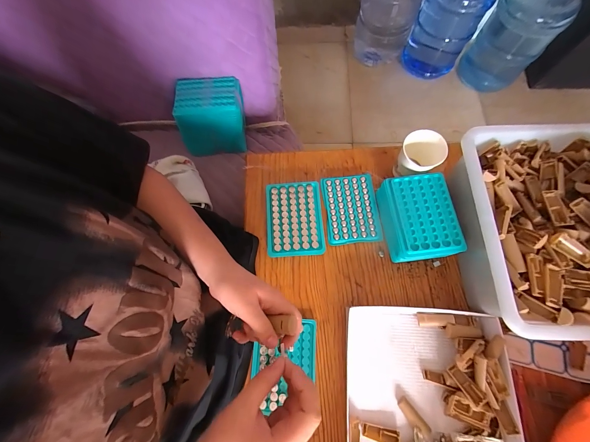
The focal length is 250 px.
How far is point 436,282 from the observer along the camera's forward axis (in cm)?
41.5

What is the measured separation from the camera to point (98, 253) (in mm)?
206

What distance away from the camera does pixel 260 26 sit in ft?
1.53

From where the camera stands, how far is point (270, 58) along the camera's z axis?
0.55 m

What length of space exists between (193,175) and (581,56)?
1581mm

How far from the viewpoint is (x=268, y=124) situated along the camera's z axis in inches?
25.16

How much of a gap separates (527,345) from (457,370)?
0.13 meters

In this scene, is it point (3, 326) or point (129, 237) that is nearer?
point (3, 326)

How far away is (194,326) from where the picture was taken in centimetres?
30.5

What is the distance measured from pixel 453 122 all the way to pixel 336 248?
4.620 feet

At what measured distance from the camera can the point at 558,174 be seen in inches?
13.90

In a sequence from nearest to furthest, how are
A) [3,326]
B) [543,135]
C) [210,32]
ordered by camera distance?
[3,326] → [543,135] → [210,32]

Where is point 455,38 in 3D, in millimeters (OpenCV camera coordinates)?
(667, -760, 1045)

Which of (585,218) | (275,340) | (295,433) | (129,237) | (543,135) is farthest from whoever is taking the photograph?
(543,135)

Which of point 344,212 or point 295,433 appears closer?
point 295,433

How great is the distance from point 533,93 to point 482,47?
0.37 meters

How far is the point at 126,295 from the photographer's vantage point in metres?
0.22

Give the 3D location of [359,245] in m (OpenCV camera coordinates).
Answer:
(0.111, 0.042, 0.433)

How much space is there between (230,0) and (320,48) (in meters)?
1.06

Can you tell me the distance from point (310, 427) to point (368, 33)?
1433 mm

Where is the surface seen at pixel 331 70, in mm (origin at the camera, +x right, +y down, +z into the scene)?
(193, -788, 1318)

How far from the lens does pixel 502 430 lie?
12.86 inches

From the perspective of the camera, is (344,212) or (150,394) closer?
(150,394)
